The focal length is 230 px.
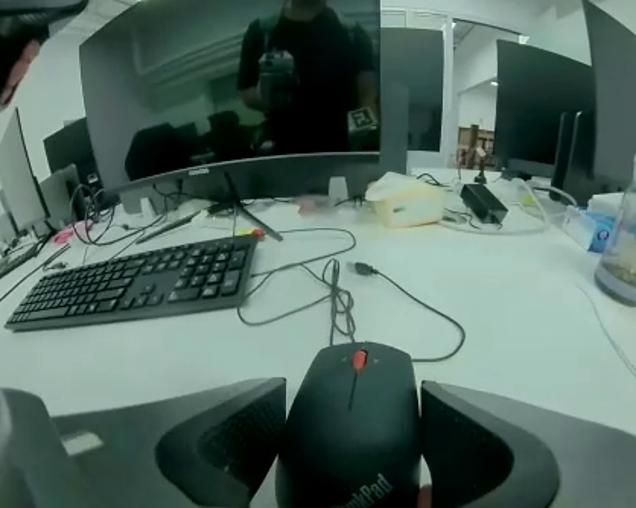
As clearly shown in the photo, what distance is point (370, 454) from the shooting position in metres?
0.068

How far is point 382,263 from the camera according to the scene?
0.870 feet

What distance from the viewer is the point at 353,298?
21.5cm

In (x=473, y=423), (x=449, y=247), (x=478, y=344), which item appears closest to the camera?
(x=473, y=423)

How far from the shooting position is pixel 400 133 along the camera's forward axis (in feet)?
1.436

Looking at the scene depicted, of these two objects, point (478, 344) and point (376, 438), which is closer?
point (376, 438)

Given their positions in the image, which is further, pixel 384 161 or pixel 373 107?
pixel 384 161

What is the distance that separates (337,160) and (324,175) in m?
0.162

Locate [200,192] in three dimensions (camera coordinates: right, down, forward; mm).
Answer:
(-273, -143, 511)

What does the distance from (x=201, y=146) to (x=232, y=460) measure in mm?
423

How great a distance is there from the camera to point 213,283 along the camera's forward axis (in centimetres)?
22.8

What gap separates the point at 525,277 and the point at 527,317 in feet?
0.259

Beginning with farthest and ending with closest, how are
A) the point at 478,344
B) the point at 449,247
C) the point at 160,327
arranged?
the point at 449,247 > the point at 160,327 > the point at 478,344

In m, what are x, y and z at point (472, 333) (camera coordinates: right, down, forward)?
(0.127, 0.066, 0.156)

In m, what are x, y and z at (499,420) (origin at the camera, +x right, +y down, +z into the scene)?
(0.057, 0.054, 0.048)

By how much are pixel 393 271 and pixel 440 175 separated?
20.12 inches

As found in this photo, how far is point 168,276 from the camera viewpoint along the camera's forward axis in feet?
0.825

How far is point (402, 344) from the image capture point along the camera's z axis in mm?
160

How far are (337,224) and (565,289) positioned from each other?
1.120 feet

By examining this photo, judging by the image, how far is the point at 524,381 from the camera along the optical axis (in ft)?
0.352

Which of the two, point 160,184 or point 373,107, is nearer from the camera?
point 373,107

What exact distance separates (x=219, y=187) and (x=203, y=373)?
1.440 ft

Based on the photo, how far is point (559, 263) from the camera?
21.8cm
